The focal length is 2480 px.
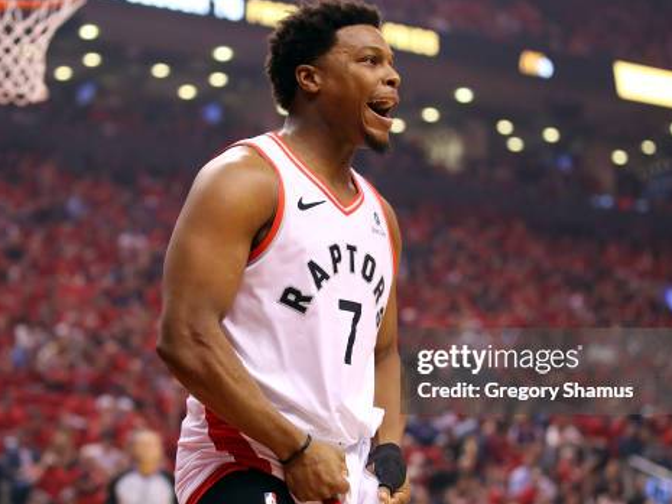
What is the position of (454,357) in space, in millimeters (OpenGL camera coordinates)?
(544, -484, -11376)

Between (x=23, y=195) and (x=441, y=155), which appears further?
(x=441, y=155)

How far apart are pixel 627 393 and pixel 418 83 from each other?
45.5 metres

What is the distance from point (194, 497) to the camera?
603 cm

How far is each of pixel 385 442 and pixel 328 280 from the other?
0.76 meters

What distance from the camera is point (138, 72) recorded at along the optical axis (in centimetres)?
5490

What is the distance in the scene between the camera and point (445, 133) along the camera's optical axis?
6250 centimetres

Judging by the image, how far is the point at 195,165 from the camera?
52.1m

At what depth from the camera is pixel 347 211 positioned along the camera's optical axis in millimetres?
6360

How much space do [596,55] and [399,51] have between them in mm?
6540

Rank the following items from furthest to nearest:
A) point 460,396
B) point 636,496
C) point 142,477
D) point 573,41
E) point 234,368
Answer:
point 573,41 > point 636,496 > point 142,477 > point 460,396 > point 234,368

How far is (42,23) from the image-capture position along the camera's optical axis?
21934 mm

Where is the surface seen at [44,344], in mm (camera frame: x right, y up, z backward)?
(-4190, -1328, -35562)

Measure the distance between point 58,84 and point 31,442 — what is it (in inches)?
940

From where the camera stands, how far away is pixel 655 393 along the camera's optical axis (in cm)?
1192

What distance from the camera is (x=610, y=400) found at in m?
11.9

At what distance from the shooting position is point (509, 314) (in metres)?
48.5

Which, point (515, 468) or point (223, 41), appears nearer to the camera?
point (515, 468)

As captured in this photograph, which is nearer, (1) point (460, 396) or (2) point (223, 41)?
(1) point (460, 396)

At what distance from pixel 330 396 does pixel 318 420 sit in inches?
2.7

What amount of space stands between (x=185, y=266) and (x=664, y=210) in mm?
55963

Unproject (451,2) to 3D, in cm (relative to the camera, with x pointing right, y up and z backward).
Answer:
(282, 609, -6049)

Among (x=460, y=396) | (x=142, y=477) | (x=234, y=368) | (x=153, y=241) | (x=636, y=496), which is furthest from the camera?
(x=153, y=241)
